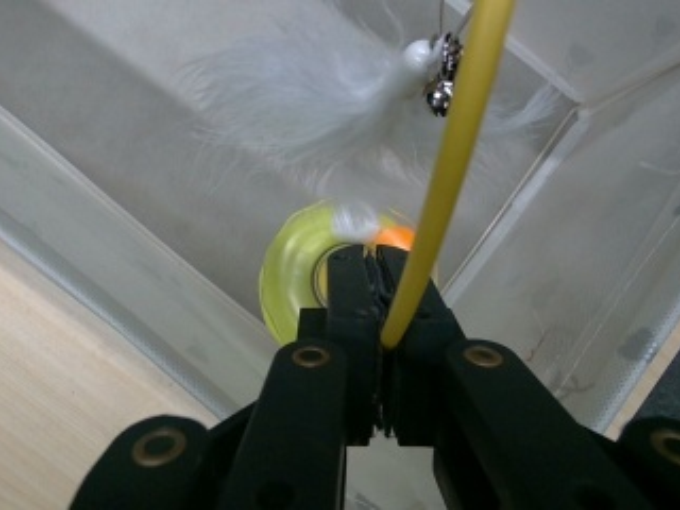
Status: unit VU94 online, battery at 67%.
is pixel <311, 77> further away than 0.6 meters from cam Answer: no
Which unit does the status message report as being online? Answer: VU94
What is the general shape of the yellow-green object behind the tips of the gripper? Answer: The yellow-green object is roundish.
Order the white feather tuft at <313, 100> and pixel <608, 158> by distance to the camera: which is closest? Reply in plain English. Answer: That would be pixel <608, 158>.
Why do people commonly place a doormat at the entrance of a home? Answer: A doormat allows people to wipe dirt and moisture from their shoes before entering.
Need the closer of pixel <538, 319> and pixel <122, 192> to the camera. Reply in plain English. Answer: Pixel <538, 319> sits closer.
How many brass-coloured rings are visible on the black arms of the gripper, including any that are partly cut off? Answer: There are four brass-coloured rings visible on the gripper.
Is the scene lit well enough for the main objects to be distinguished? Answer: Yes, adequately lit
